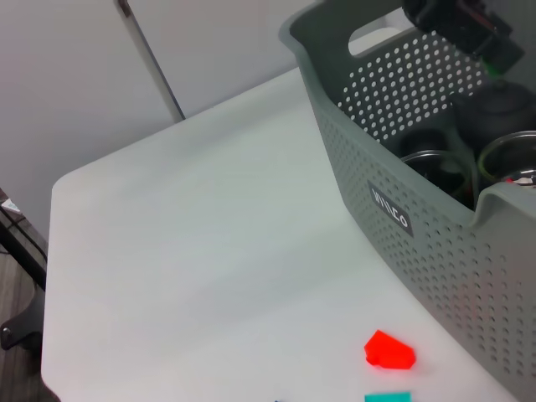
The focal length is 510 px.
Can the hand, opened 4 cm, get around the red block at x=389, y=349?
Yes
